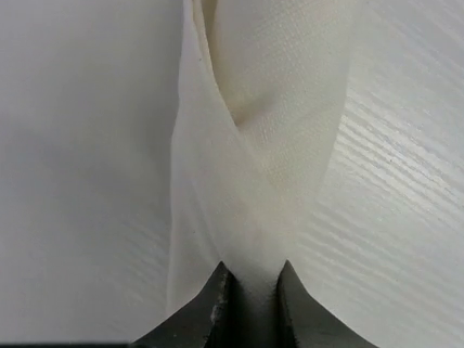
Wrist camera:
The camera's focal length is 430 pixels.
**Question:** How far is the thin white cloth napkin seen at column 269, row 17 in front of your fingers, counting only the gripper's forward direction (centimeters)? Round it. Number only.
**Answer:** 3

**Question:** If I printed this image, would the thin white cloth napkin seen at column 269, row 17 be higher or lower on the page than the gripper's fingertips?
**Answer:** higher

